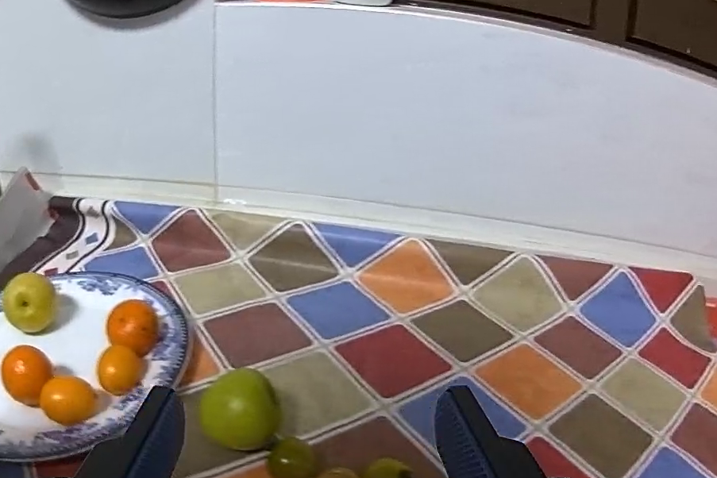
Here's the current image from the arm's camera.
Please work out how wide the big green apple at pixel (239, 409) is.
Something like 0.049 m.
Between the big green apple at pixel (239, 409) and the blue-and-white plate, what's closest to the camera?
Should be the big green apple.
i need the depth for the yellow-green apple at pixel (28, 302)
I'd say 0.338 m.
